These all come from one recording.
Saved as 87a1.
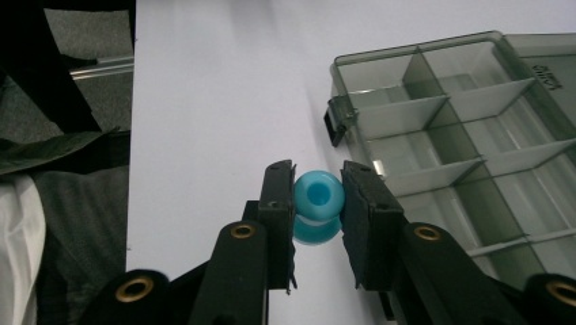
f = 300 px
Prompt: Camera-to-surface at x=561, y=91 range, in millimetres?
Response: 230 millimetres

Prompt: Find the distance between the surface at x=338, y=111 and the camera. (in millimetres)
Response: 201 millimetres

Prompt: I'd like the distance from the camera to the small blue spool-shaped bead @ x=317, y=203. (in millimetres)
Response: 88 millimetres

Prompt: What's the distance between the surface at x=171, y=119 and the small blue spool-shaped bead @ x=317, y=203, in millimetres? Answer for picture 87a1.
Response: 192 millimetres

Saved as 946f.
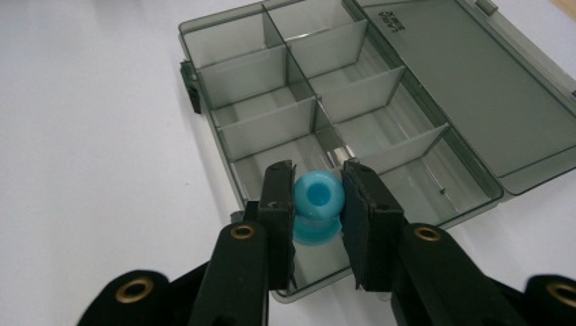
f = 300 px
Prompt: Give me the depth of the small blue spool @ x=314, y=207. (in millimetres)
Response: 85 millimetres

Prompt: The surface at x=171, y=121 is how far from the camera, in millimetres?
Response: 224 millimetres

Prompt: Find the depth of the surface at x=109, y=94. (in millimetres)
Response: 236 millimetres

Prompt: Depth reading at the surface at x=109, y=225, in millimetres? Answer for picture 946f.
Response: 189 millimetres

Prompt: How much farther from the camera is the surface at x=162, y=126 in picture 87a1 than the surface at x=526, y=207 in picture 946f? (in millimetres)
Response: 45 millimetres

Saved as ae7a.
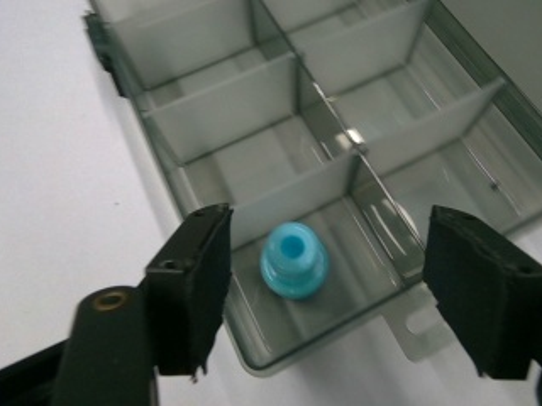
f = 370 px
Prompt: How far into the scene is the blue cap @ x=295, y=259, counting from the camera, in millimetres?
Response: 119 millimetres

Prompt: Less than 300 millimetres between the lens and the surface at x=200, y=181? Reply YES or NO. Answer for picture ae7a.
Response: YES

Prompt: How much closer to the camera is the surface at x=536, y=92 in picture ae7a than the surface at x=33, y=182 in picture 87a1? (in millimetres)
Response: 147 millimetres

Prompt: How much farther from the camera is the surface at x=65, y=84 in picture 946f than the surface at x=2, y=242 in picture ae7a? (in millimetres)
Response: 70 millimetres

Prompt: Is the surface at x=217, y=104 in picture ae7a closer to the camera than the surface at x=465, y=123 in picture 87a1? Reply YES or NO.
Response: YES

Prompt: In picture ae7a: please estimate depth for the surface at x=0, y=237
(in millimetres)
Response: 172 millimetres

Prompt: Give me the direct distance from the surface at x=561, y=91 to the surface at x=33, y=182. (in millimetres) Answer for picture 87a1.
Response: 507 millimetres

